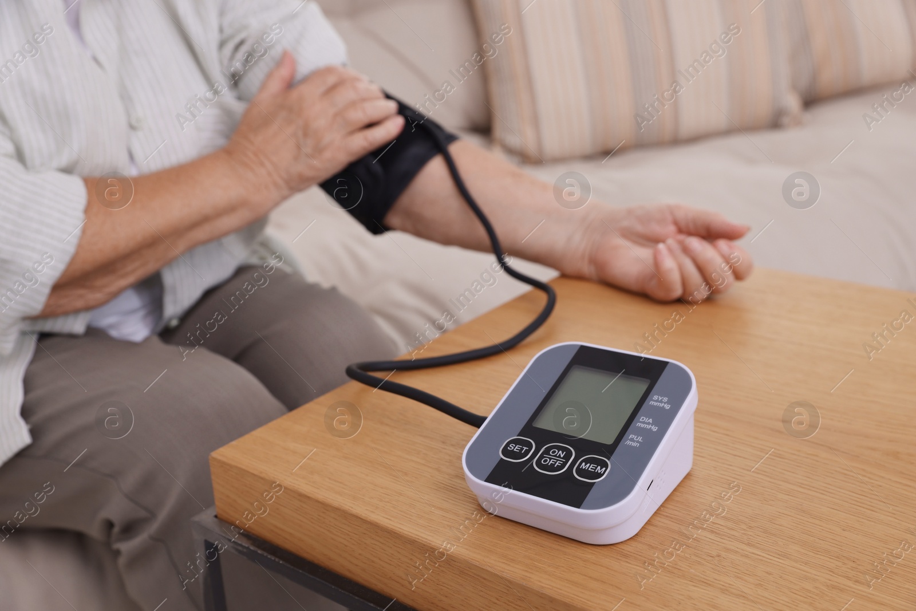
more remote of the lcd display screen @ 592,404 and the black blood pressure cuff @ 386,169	black blood pressure cuff
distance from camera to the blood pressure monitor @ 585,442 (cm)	60
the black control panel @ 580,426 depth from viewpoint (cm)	61
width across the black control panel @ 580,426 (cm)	7
